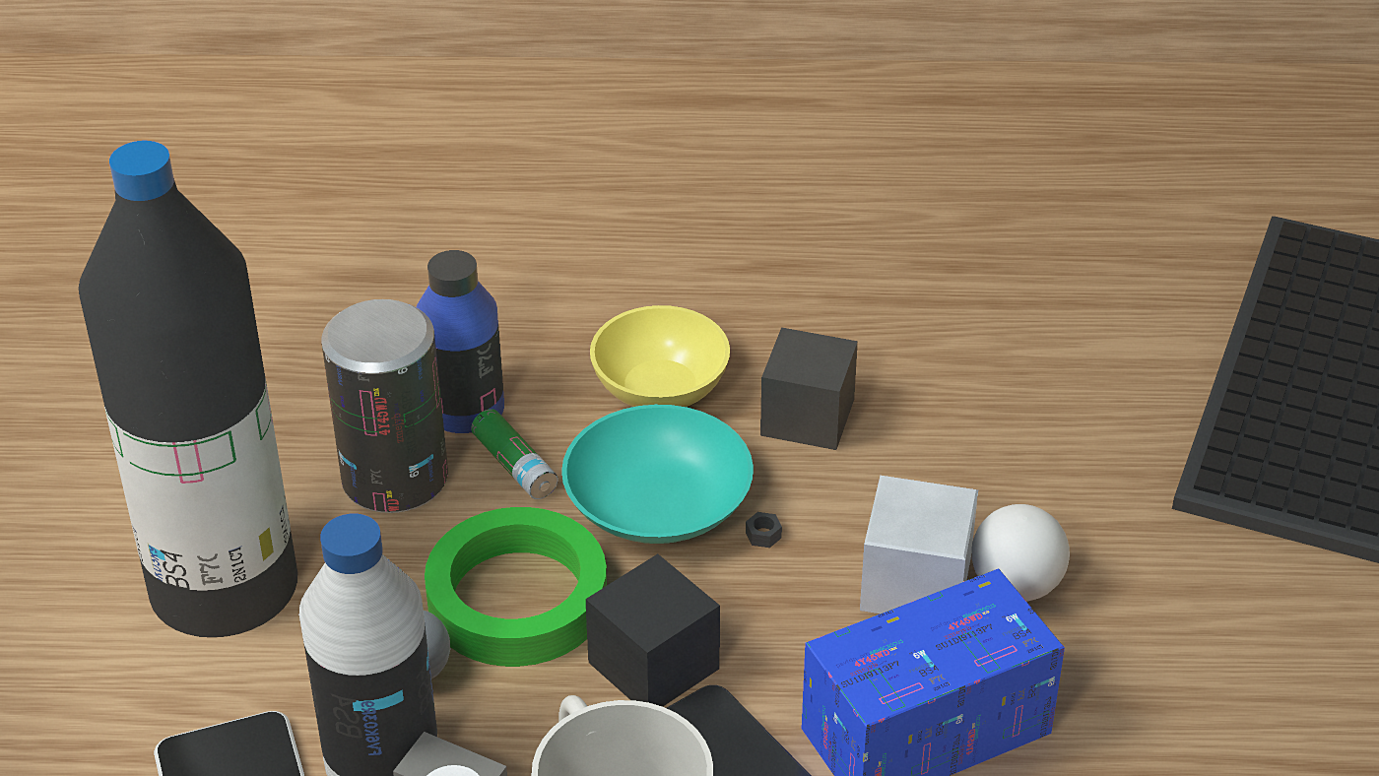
[request] Before I do anything, I need to know how wide the ball at <1022, 549> is. Round it. Say it as you would aloud.
[reply] Six centimetres
[request] Which of the box at <933, 683> and the nut at <763, 523> is the camera farther from?
[reply] The nut
[request] Give the 3D distance separating the ball at <1022, 549> and the bottle at <365, 653>. Round it. Say it as you would aloud.
[reply] Thirty-nine centimetres
[request] Give me the depth of the ball at <1022, 549>. Round it. Say it as you would aloud.
[reply] One hundred thirty-three centimetres
